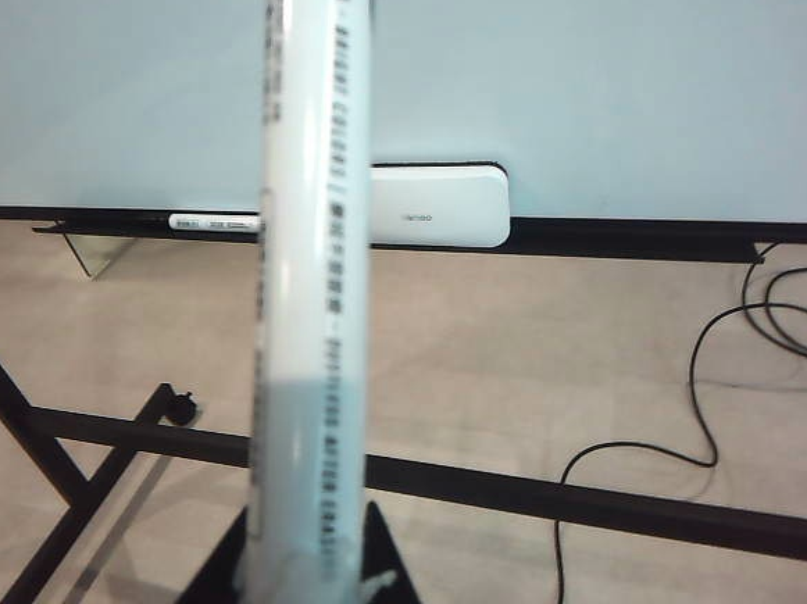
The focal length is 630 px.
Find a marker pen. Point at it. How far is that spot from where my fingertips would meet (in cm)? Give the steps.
Where the fingertips would meet: at (314, 514), depth ~ 9.6 cm
Marker pen: at (317, 257), depth ~ 8.1 cm
Ahead = object depth - fingertip depth = 8.1 - 9.6 = -1.5 cm
Right of the fingertips ~ 0.2 cm
Down from the fingertips ~ -3.9 cm
Straight-line distance = sqrt(ahead**2 + right**2 + down**2) = sqrt((-1.5)**2 + 0.2**2 + (-3.9)**2) = 4.2 cm
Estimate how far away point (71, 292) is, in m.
1.792
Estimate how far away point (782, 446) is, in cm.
100.1
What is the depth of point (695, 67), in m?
0.365
